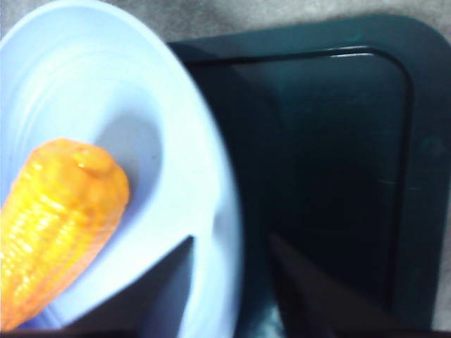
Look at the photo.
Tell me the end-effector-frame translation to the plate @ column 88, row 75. Left 7.4 centimeters, up 5.7 centimeters, forward 6.7 centimeters
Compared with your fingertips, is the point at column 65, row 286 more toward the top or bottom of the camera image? Bottom
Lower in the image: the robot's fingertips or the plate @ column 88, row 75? The robot's fingertips
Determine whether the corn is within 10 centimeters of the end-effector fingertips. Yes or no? Yes
